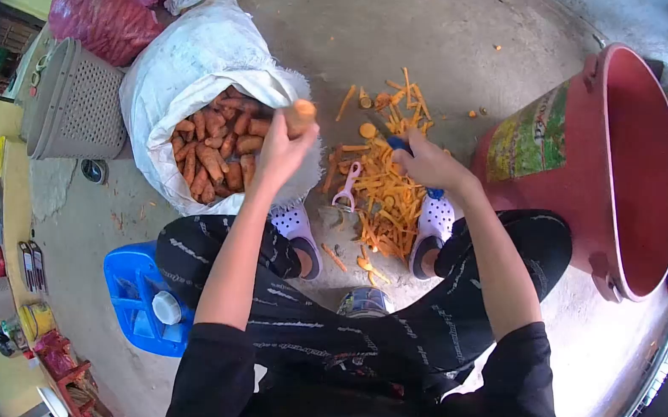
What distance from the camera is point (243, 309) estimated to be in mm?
300

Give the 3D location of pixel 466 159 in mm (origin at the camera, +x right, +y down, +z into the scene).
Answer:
(390, -146, 687)

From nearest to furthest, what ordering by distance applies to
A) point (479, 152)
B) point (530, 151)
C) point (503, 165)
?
1. point (530, 151)
2. point (503, 165)
3. point (479, 152)

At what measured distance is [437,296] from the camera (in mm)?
441

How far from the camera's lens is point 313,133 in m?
0.38

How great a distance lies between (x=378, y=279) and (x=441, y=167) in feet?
1.61

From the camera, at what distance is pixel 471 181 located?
299 mm

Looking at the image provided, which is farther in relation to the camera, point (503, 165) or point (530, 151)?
point (503, 165)

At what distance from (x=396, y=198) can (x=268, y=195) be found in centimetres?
44.6

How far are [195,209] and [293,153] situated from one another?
1.364ft

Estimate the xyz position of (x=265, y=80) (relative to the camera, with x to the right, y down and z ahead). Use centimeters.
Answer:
(-16.7, -30.7, 55.8)

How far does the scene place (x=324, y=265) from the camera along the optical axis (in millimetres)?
749

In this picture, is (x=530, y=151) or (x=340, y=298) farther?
(x=340, y=298)

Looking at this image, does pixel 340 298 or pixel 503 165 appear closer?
pixel 503 165

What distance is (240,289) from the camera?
29.9 centimetres

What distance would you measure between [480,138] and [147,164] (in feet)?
3.37

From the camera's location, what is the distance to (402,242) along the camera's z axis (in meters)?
0.71

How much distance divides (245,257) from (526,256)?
1.225 ft

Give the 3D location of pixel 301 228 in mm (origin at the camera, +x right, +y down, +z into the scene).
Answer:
(-87, 53, 689)

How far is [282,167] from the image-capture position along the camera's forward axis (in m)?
0.35

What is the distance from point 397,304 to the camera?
0.72 meters

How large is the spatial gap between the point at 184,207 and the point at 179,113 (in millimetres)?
245

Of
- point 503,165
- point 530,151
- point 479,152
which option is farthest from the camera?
point 479,152
